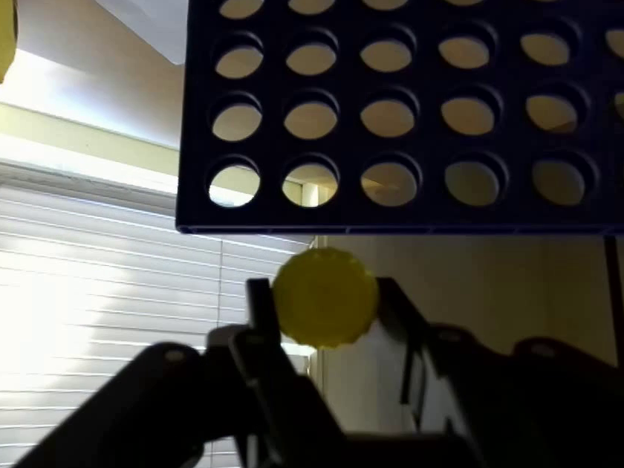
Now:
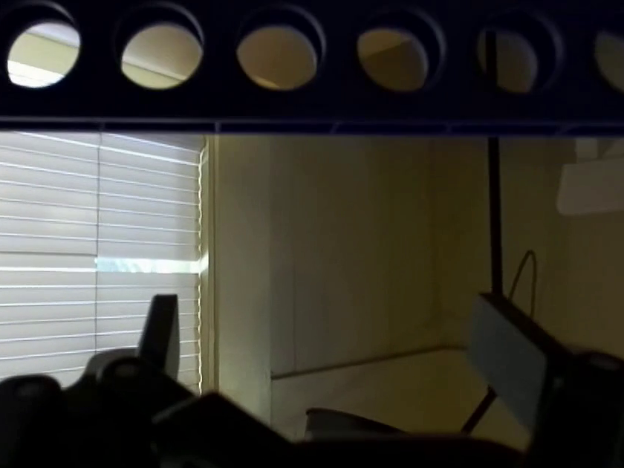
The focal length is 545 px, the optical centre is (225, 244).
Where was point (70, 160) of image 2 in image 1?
[197, 251]
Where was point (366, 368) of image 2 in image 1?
hidden
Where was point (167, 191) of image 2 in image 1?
hidden
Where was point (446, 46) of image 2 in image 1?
[509, 174]
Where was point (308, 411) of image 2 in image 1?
out of view
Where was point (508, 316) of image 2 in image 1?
on the gripper
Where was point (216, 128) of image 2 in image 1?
[346, 231]
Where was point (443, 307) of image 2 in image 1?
hidden
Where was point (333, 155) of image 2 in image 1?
[437, 247]
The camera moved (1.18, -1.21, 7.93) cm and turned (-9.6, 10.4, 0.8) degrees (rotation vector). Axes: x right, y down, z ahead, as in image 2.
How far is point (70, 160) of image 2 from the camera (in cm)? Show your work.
In image 1: (197, 251)
Lens distortion: small
With the camera's turn undone = (197, 251) rotated by (9.6, -10.4, -0.8) degrees = (94, 159)
Disparity in x = 94 - 70 = 24 px
Pixels from centre = 94 - 225 = -131 px
Depth = (focal length * move right - pixels from centre * move ahead) / disparity = (545 * 1.18 - (-131) * 7.93) / 24 = (643.1 - (-1038.83)) / 24 = 1681.93 / 24 = 70.1 cm
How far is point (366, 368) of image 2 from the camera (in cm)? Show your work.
In image 1: hidden, so can't triangulate
Depth by eye ≈ 105.2 cm
